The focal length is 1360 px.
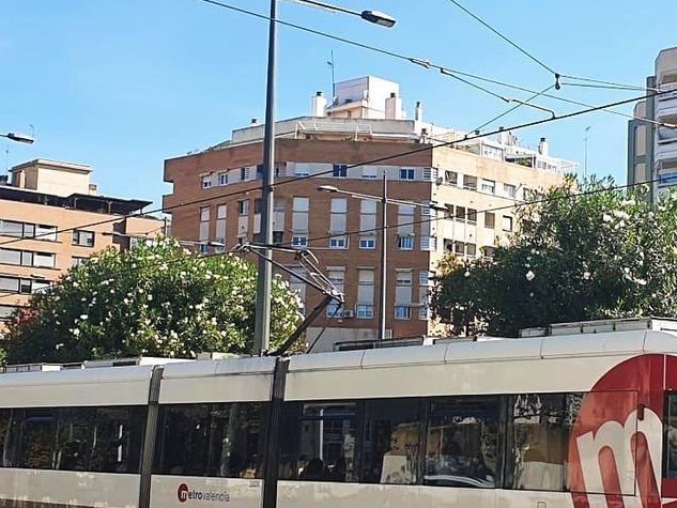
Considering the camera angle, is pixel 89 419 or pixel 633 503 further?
pixel 89 419

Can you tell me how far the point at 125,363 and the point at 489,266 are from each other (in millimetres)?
18553

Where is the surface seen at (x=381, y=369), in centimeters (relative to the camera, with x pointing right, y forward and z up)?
(61, 1924, -164)

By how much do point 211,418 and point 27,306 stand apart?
37949 millimetres

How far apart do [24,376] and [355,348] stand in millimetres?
9664

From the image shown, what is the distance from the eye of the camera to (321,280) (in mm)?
24253

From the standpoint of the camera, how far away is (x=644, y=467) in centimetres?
1542

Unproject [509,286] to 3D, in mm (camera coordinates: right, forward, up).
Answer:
(4883, 38735, -916)

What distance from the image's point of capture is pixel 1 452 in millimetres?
27429

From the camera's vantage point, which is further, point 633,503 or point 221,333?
point 221,333

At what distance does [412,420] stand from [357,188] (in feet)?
184

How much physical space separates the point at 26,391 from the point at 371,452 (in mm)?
10081

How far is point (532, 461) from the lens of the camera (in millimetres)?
16812

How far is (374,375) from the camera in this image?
1935cm

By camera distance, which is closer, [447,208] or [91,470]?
[91,470]

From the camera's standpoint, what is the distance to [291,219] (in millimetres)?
74181

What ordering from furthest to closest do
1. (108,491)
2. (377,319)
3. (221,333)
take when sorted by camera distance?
(377,319) → (221,333) → (108,491)

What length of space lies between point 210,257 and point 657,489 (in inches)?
1032

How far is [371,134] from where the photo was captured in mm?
76682

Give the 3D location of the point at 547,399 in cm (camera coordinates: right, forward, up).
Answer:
(258, 1677, -180)

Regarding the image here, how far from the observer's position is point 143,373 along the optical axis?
24006 mm

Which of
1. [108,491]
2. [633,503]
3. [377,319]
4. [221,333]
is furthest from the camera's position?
[377,319]

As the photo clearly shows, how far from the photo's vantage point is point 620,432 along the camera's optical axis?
1571 cm
